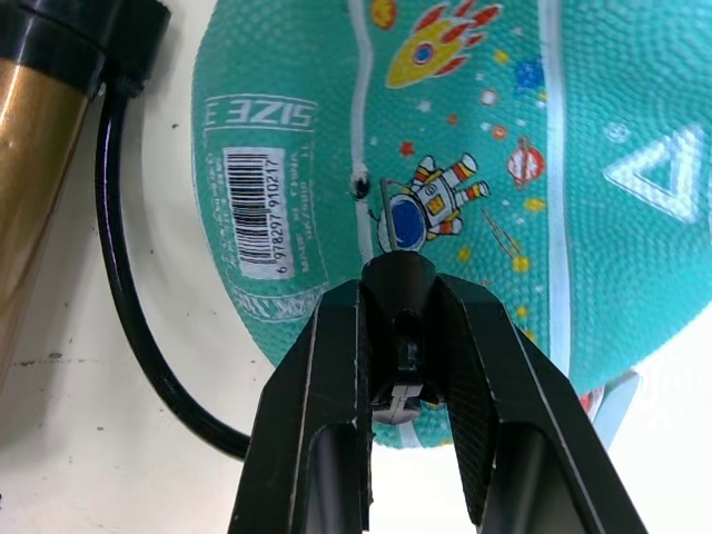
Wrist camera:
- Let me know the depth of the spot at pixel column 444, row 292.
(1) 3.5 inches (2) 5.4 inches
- (1) 3.5 inches
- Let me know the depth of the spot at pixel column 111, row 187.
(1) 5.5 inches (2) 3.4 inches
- (1) 5.5 inches
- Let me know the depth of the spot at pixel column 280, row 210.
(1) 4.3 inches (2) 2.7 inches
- (1) 4.3 inches
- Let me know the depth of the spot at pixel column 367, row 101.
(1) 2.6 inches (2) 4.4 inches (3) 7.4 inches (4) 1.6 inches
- (2) 4.4 inches
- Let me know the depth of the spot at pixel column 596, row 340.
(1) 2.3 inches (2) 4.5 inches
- (2) 4.5 inches
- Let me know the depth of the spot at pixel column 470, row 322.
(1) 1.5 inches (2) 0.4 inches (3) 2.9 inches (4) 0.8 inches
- (3) 2.9 inches
